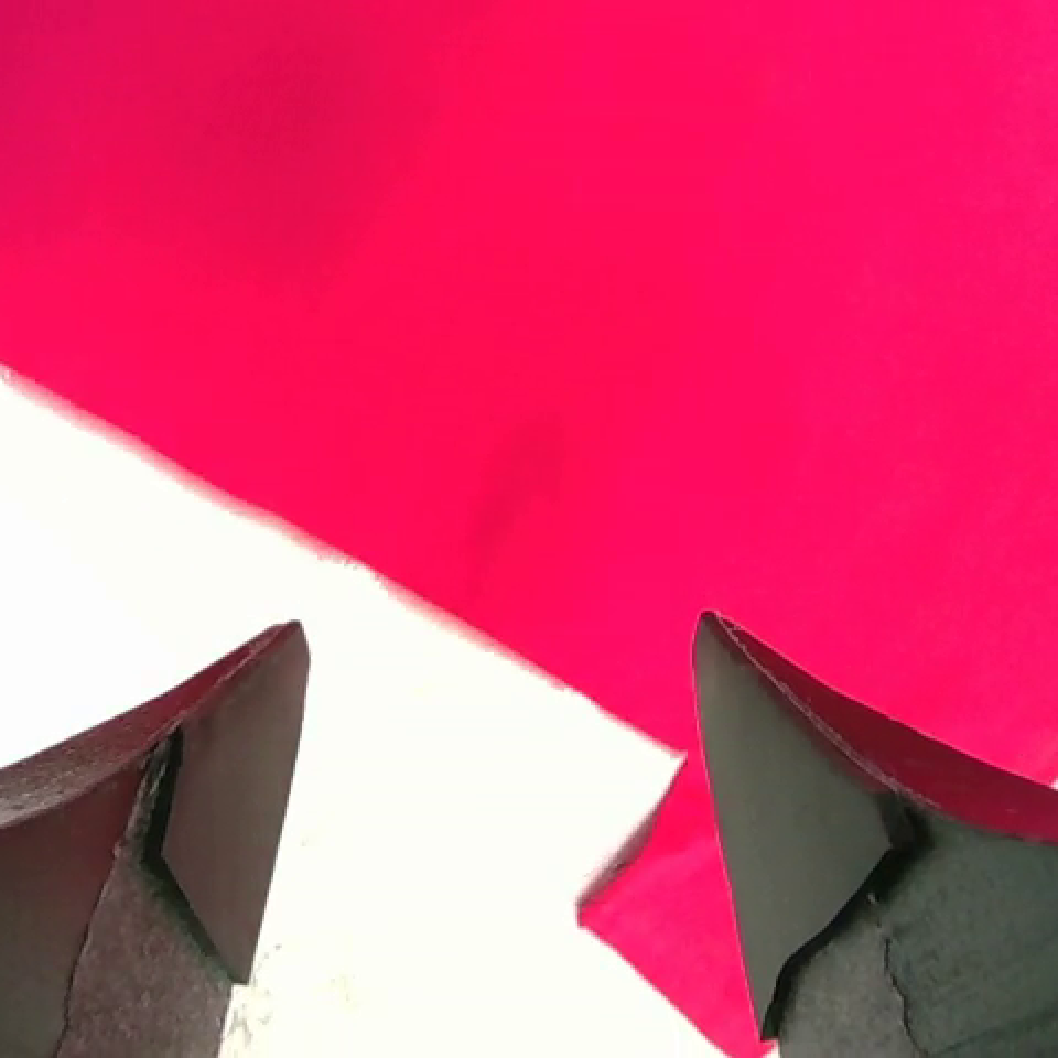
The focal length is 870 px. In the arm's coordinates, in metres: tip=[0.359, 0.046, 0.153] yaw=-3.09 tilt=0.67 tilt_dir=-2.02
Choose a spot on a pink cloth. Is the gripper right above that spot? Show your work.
Pink cloth: at (618, 320)
Spot straight below the gripper: (345, 471)
Gap right in the image ≈ 0.093 m
Gap up in the image ≈ 0.043 m
Image right, in the arm's axes = (cos(yaw), sin(yaw)) = (cos(-3.09), sin(-3.09)) = (-0.999, -0.052)
Image up, in the arm's axes = (-sin(yaw), cos(yaw)) = (0.052, -0.999)
Move = gap right × image right + gap up × image up = 0.093 × (-0.999, -0.052) + 0.043 × (0.052, -0.999) = (-0.091, -0.048) m
Target = tip + move = (0.359, 0.046) + (-0.091, -0.048) = (0.268, -0.002) m
Length of the move = √((-0.091)² + (-0.048)²) = 0.103 m
Lined up (within 0.02 m)? 0.103 ≥ 0.02, so no
